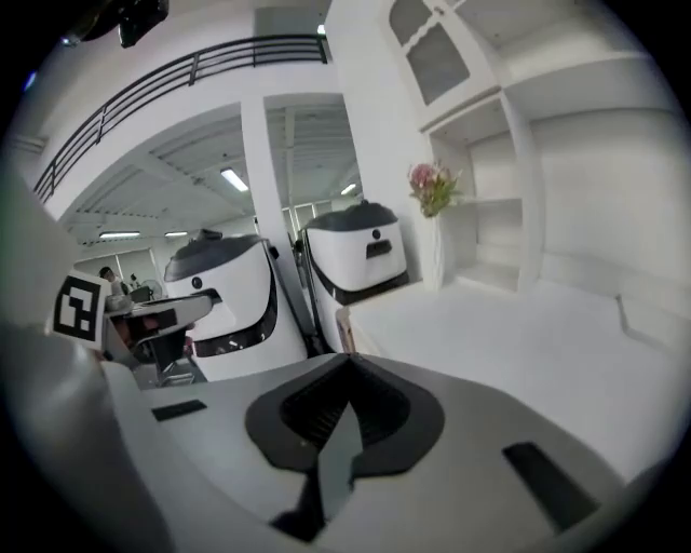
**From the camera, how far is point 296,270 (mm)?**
1382 millimetres

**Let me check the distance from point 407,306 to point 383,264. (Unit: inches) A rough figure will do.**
18 inches

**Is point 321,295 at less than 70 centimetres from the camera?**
no

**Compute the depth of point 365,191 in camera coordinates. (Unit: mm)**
1385 millimetres

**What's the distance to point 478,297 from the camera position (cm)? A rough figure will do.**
37 centimetres

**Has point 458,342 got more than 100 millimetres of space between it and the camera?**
yes

